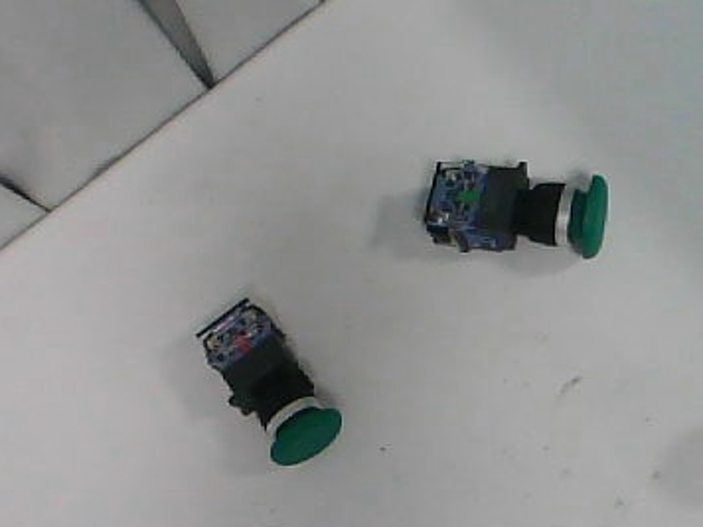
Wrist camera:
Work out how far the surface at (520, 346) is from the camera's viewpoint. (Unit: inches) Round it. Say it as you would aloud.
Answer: Eighteen inches
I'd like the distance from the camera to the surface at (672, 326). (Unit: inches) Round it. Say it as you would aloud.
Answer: Eighteen inches
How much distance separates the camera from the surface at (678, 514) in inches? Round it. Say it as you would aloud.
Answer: Seventeen inches
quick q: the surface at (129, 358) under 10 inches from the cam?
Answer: No
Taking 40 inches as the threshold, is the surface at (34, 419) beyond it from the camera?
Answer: No
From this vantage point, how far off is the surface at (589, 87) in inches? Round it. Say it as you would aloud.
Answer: Twenty inches
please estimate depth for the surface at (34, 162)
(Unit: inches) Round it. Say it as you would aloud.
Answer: Twenty inches
